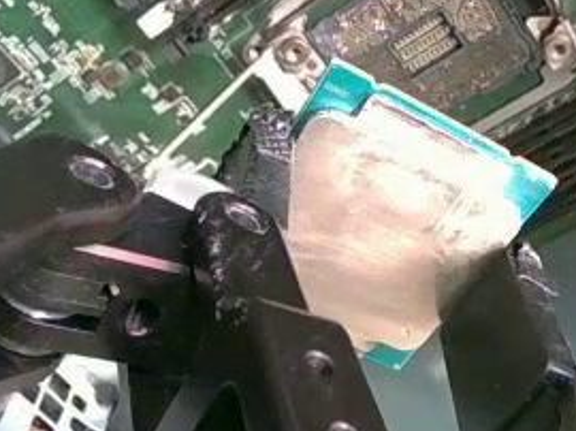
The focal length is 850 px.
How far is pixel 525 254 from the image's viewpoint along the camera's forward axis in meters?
0.149

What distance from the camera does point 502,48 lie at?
27.2 centimetres

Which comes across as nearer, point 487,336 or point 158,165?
point 487,336

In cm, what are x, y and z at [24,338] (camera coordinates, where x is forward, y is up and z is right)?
(9.9, -1.4, -3.1)

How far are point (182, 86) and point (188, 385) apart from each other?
202 mm

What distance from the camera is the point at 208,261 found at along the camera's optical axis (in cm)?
10.4

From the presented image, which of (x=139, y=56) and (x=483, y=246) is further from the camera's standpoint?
(x=139, y=56)

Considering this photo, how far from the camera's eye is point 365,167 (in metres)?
0.140

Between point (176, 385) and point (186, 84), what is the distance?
19.2 cm

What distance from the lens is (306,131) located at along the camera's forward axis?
13.8 centimetres

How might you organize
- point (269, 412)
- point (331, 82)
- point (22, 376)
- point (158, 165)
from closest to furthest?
point (269, 412) < point (22, 376) < point (331, 82) < point (158, 165)

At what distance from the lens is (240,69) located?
0.934 feet

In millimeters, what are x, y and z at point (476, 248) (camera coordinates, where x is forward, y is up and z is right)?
(147, -6, 33)

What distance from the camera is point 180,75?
28.7 cm

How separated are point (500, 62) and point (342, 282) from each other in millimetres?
149

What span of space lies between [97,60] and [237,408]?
218 millimetres

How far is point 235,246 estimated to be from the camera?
10.7 cm

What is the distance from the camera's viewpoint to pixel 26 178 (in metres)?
0.099

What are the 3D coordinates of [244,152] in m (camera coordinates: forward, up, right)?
(0.140, 0.010, -0.007)

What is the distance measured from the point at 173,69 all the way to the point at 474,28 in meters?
0.098

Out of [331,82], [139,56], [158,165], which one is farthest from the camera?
[158,165]

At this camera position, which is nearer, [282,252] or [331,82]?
[282,252]

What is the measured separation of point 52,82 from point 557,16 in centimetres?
16.6
